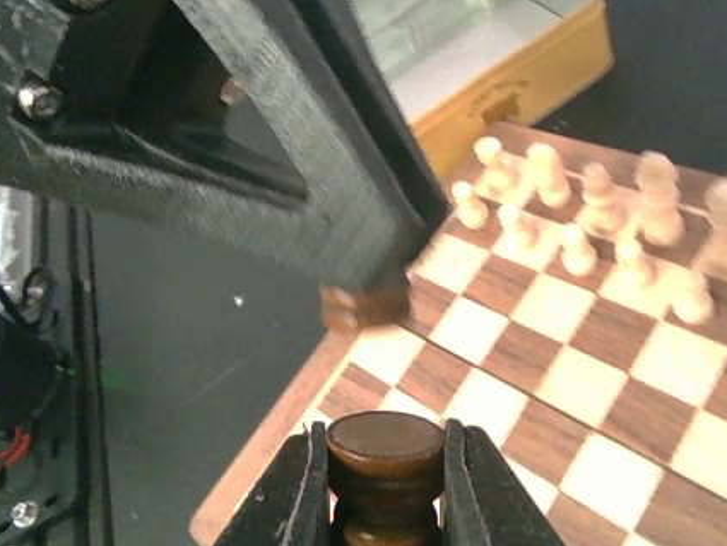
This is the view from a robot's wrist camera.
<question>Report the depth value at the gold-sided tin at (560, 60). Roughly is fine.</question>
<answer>approximately 40 cm</answer>
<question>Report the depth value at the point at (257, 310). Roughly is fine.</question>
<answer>approximately 43 cm</answer>
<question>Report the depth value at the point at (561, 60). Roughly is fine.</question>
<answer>approximately 40 cm</answer>
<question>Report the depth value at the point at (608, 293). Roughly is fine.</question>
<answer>approximately 31 cm</answer>
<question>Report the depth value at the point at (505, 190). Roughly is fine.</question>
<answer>approximately 37 cm</answer>
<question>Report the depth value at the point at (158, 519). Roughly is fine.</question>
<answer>approximately 38 cm</answer>
